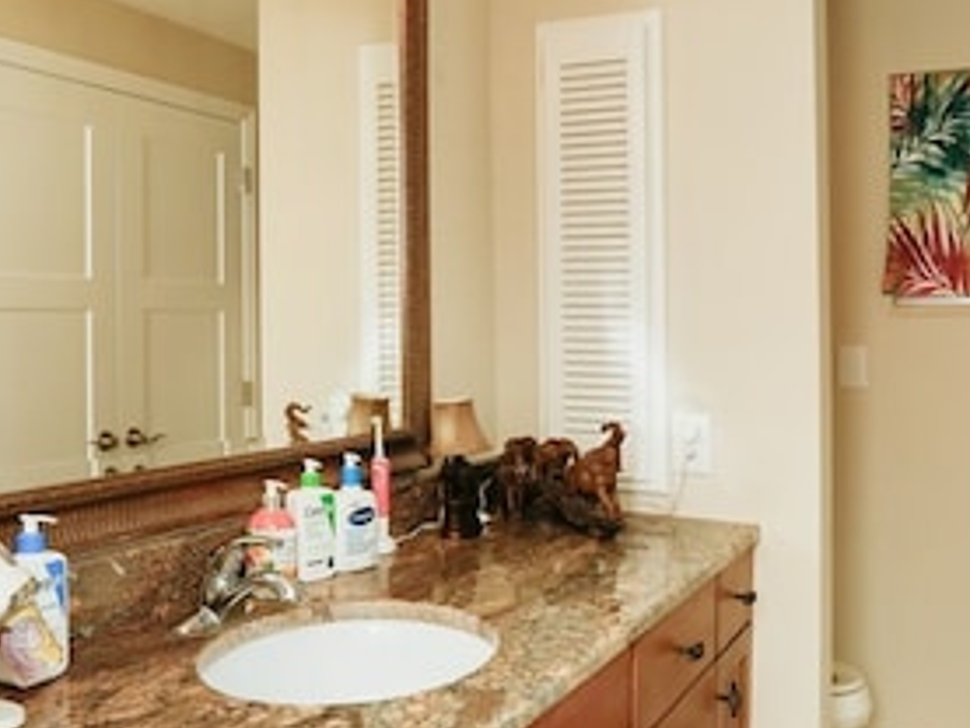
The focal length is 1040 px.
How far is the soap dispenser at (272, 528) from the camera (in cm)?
157.1
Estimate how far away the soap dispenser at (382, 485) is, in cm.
186.9
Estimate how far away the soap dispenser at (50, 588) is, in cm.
118.1
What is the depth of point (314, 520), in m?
1.669
